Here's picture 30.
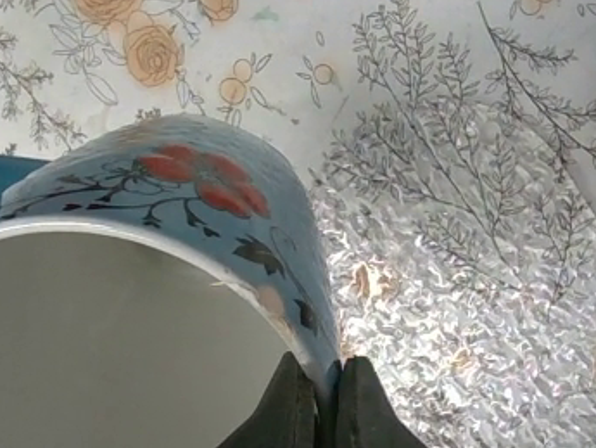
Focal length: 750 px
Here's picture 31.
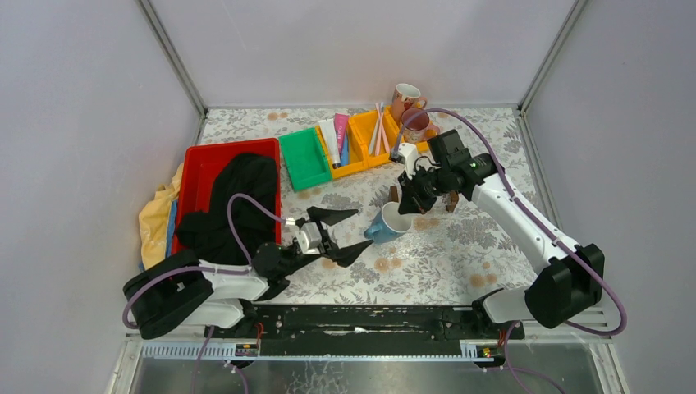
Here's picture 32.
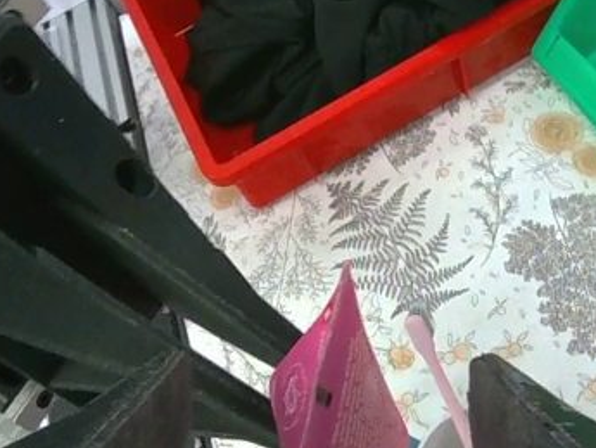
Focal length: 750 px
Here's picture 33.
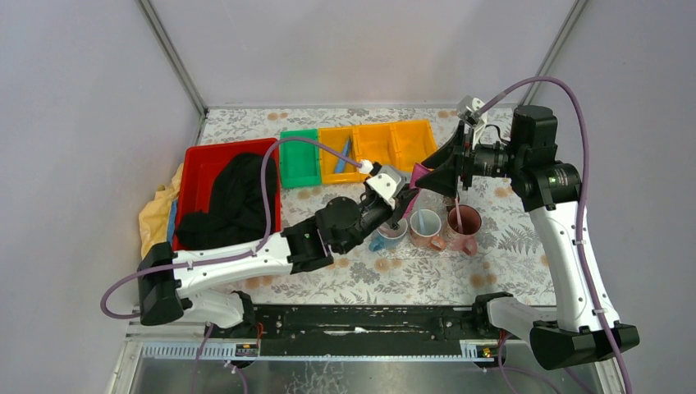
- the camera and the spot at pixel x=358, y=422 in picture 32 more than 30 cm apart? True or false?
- false
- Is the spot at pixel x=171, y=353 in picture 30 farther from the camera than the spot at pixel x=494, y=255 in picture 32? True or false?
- false
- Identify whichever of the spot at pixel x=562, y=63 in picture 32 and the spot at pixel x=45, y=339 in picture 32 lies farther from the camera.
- the spot at pixel x=562, y=63 in picture 32
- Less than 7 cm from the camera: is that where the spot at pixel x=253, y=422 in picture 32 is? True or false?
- false
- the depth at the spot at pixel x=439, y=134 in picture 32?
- approximately 63.3 cm
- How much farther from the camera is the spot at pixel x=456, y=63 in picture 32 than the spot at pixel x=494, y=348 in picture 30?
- 28.5 cm
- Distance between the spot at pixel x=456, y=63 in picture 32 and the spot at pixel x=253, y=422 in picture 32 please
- approximately 47.6 cm
